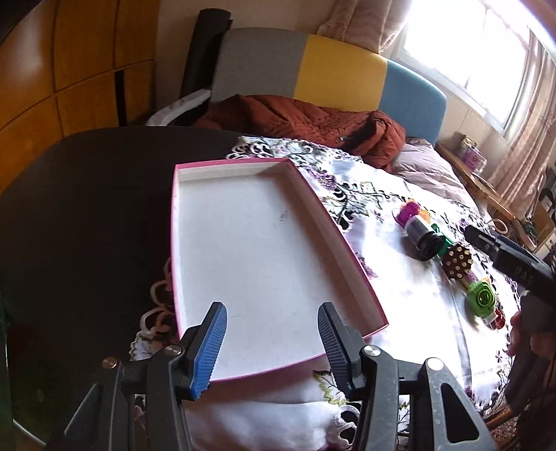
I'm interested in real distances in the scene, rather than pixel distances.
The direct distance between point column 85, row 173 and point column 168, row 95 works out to one hundred thirteen centimetres.
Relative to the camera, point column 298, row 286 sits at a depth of twenty-four centimetres.
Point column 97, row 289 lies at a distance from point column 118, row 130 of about fifty-one centimetres.
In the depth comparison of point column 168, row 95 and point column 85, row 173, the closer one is point column 85, row 173.
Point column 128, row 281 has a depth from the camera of twenty centimetres.
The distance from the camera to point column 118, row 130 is forty-seven centimetres.
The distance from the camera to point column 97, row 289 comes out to eighteen centimetres.
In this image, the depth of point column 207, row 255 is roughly twenty-four centimetres.
